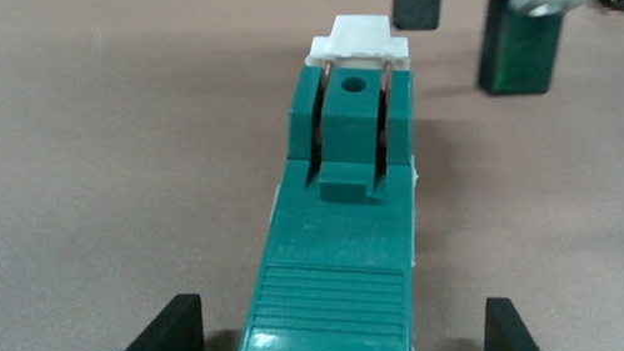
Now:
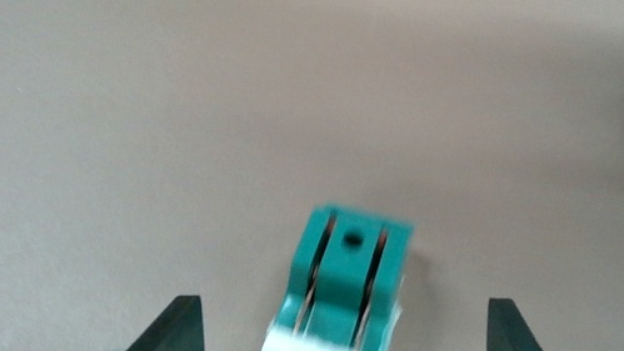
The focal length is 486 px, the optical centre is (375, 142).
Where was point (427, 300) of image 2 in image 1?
[440, 172]
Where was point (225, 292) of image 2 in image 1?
[213, 201]
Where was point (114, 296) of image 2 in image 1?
[79, 225]
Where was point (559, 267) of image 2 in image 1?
[566, 125]
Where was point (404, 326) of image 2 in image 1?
[424, 194]
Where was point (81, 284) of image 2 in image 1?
[36, 220]
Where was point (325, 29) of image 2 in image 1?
out of view
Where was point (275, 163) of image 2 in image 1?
[244, 83]
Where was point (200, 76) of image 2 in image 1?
[145, 24]
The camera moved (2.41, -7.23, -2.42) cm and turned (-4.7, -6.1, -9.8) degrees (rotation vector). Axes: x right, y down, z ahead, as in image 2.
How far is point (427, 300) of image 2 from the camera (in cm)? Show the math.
Same point in image 1: (440, 172)
Lens distortion: small
Corrected for the turn = (440, 172) rotated by (4.7, 6.1, 9.8) degrees = (490, 148)
Parallax in y = 148 - 300 = -152 px
Pixels from centre = 148 - 142 = 6 px
Depth = (focal length * move down - pixels from centre * move ahead) / parallax = (486 * (-7.23) - 6 * (-2.42)) / (-152) = (-3513.78 - (-14.52)) / (-152) = -3499.26 / (-152) = 23.0 cm
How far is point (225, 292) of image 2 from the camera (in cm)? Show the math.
Same point in image 1: (213, 201)
Lens distortion: small
Corrected for the turn = (213, 201) rotated by (4.7, 6.1, 9.8) degrees = (265, 137)
Parallax in y = 137 - 292 = -155 px
Pixels from centre = 137 - 142 = -5 px
Depth = (focal length * move down - pixels from centre * move ahead) / parallax = (486 * (-7.23) - (-5) * (-2.42)) / (-155) = (-3513.78 - 12.1) / (-155) = -3525.88 / (-155) = 22.7 cm
